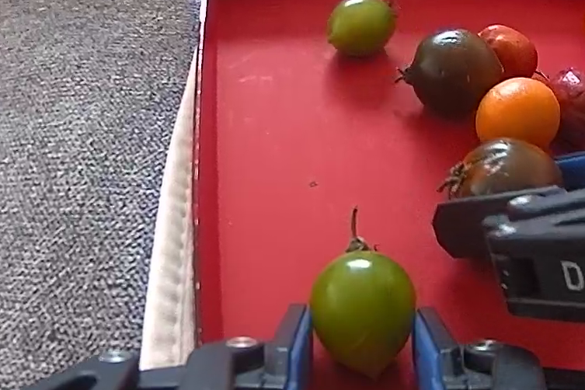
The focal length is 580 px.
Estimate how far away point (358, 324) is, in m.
0.144
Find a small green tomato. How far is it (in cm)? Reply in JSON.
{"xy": [363, 313], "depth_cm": 14.4}
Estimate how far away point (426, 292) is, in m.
0.188
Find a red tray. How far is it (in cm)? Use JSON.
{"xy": [272, 138], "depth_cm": 23.1}
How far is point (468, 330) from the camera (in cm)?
18.0
